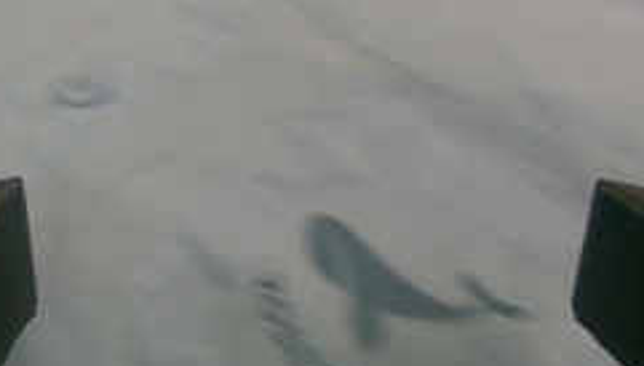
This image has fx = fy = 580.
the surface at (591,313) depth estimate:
95 mm
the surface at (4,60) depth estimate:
154 mm
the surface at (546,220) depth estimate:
148 mm
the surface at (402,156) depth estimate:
152 mm
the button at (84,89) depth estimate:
152 mm
